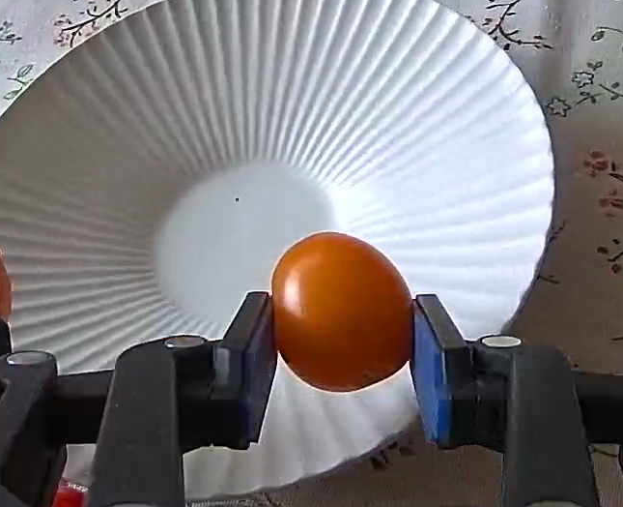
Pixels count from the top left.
### Along the viewing direction, how far away is the surface at (561,490)? [cm] Reply in plain English.
The surface at (561,490) sits 6 centimetres from the camera.

### Along the viewing direction, how far away is the surface at (348,313)? [cm] Reply in plain English.
The surface at (348,313) sits 14 centimetres from the camera.

### Along the viewing direction, how far away is the surface at (312,401)? [cm] Reply in plain English.
The surface at (312,401) sits 19 centimetres from the camera.

### Along the viewing direction, how far away is the surface at (373,431)? [cm] Reply in plain English.
The surface at (373,431) sits 17 centimetres from the camera.

